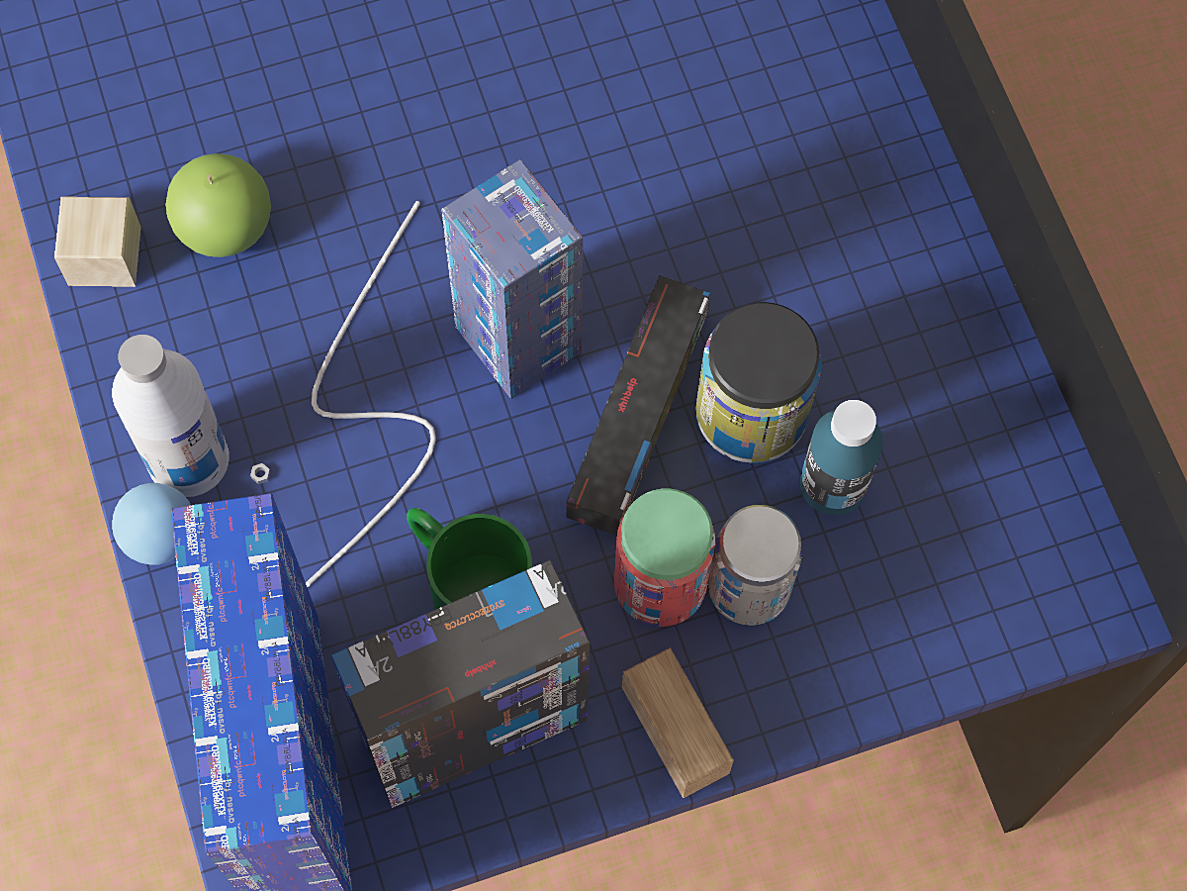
<question>What distance separates the ball at x=147, y=523 from the camera?</question>
<answer>about 5.1 ft</answer>
<question>Calculate the distance from the ball at x=147, y=523 to the box at x=258, y=701.</question>
<answer>about 1.0 ft</answer>
<question>Along the viewing direction, how far away is the bottle at x=842, y=458?</question>
<answer>about 5.0 ft</answer>
<question>How much distance separates the camera from the surface at x=1071, y=644?</question>
<answer>about 5.2 ft</answer>
